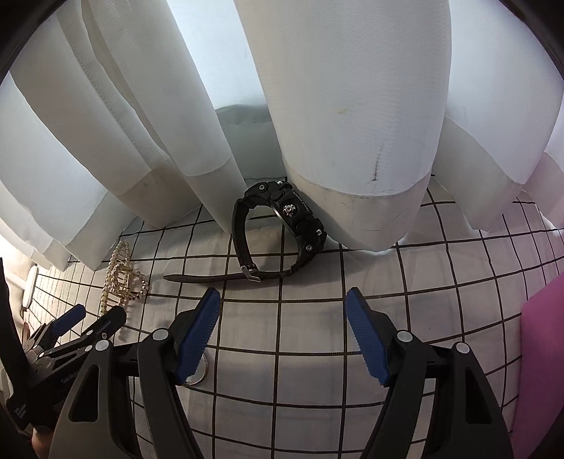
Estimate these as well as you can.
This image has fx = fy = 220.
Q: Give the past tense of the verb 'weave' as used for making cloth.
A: wove
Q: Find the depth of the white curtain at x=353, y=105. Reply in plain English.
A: Close to 6.3 cm.
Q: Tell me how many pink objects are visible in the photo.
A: There is one pink object.
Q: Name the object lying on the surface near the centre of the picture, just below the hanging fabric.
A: a black watch
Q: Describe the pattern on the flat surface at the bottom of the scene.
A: It has a grid of dark lines forming squares.
